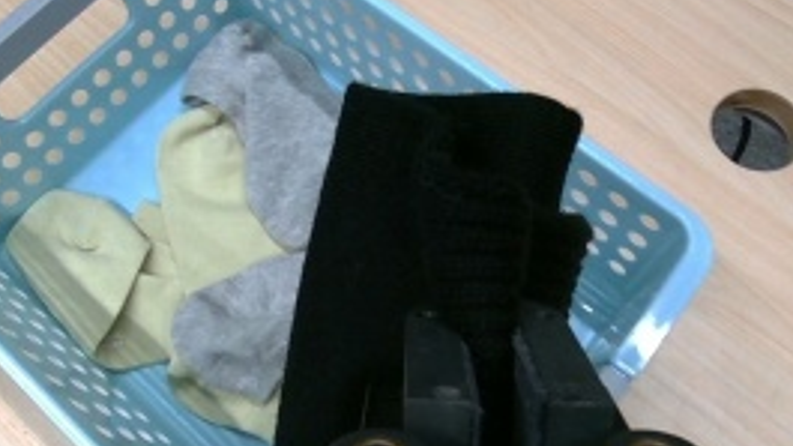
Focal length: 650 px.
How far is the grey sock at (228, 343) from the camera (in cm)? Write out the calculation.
Real size ≈ 5.7 cm
Edge pixels: (220, 389), (242, 271)
Size in pixels = √((242 − 220)² + (389 − 271)²) = 120 px
Depth = focal length × real size ÷ size in pixels = 650 × 5.7 ÷ 120 = 30.9 cm
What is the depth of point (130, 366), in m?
0.315
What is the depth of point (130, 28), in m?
0.321
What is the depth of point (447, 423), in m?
0.077
